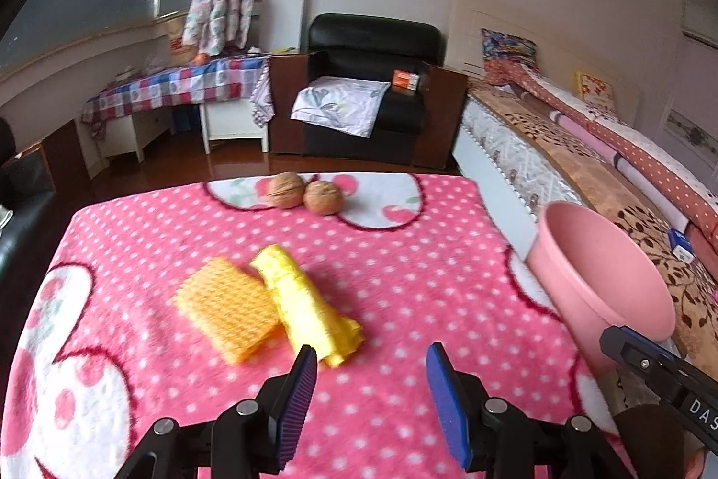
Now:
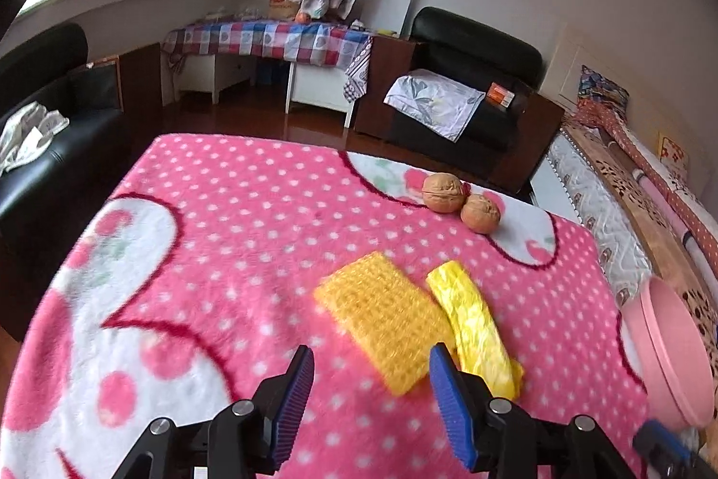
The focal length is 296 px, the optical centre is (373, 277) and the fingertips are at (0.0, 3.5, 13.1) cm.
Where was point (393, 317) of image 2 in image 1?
[227, 304]
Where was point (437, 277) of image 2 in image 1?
[259, 262]
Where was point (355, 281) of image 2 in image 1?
[199, 284]
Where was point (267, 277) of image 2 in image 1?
[146, 298]
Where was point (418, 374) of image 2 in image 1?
[246, 346]
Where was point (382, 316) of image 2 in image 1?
[219, 306]
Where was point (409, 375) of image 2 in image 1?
[240, 347]
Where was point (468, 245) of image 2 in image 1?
[313, 228]
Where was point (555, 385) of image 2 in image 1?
[414, 336]
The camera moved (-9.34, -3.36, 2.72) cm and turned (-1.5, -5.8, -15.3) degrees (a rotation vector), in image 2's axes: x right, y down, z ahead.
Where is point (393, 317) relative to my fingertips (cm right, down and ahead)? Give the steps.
Same point in image 1: (227, 304)
Lens distortion: too large to triangulate
Depth ≈ 16.5 cm
Right of the camera = (x - centre x) × depth / focal length = (393 - 373) × 16.5 / 296 = 1.1 cm
Down from the camera = (y - centre y) × depth / focal length = (317 - 277) × 16.5 / 296 = 2.2 cm
From the fingertips = (right, down, depth) - fingertips = (1.1, 2.2, 16.5) - (0.0, 3.5, 13.1) = (1.1, -1.3, 3.4) cm
Between the fingers? no
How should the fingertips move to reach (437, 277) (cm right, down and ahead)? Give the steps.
Same point in image 1: (259, 262)
Lens distortion: small
Corrected for the turn = (259, 262) rotated by (1.5, 5.8, 15.3) degrees = (300, 230)
Disparity in x = 300 - 437 = -137 px
Pixels from centre = 300 - 373 = -73 px
Depth = (focal length × move right - pixels from centre × move ahead) / disparity = (296 × (-9.34) - (-73) × 2.72) / (-137) = (-2764.64 - (-198.56)) / (-137) = -2566.08 / (-137) = 18.7 cm
Right of the camera = (x - centre x) × depth / focal length = (437 - 373) × 18.7 / 296 = 4.0 cm
Down from the camera = (y - centre y) × depth / focal length = (277 - 277) × 18.7 / 296 = 0.0 cm
From the fingertips = (right, down, depth) - fingertips = (4.0, 0.0, 18.7) - (0.0, 3.5, 13.1) = (4.0, -3.5, 5.6) cm
Between the fingers? no
